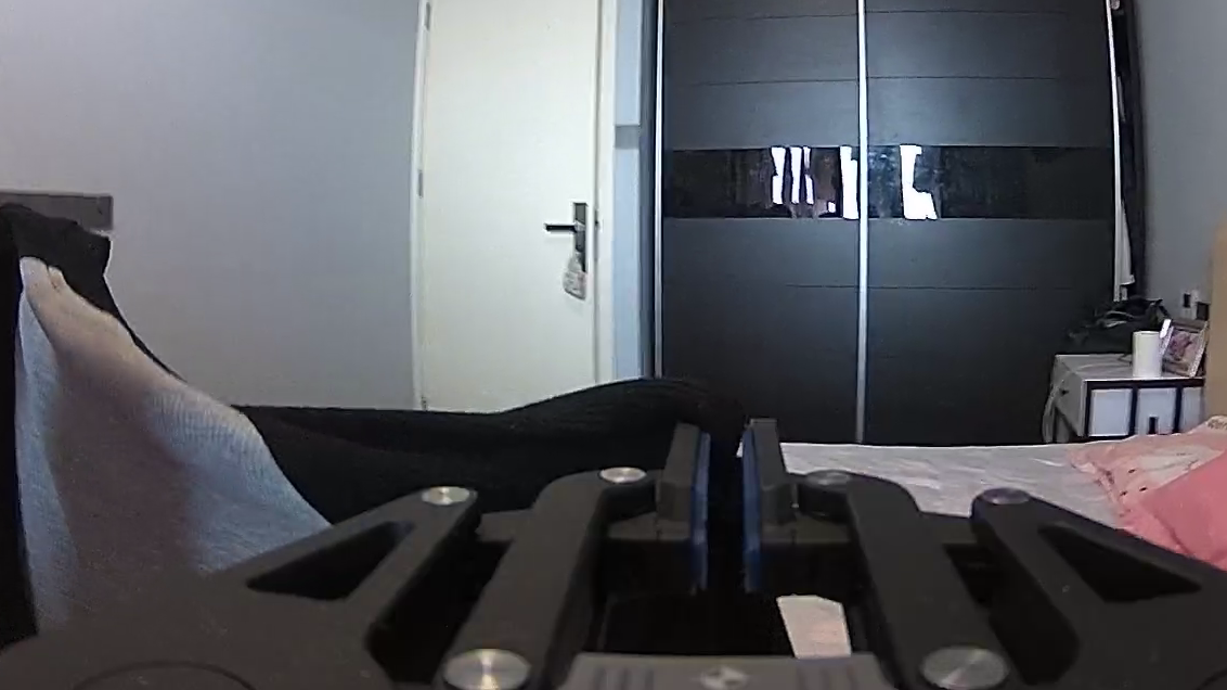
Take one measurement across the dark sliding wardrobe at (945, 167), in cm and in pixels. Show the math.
True size ≈ 164.2 cm
Edge pixels: (658, 167), (1118, 167)
Size in pixels = 1118 - 658 = 460 px
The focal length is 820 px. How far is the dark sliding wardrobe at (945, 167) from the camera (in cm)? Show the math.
Distance from the camera = focal length * true size / size in pixels = 820 * 164.2 / 460 = 292.7 cm
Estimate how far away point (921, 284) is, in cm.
274.4
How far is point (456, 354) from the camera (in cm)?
304.7
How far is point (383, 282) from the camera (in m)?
2.863
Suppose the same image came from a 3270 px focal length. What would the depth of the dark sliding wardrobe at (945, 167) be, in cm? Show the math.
Distance from the camera = focal length * true size / size in pixels = 3270 * 164.2 / 460 = 1167.2 cm
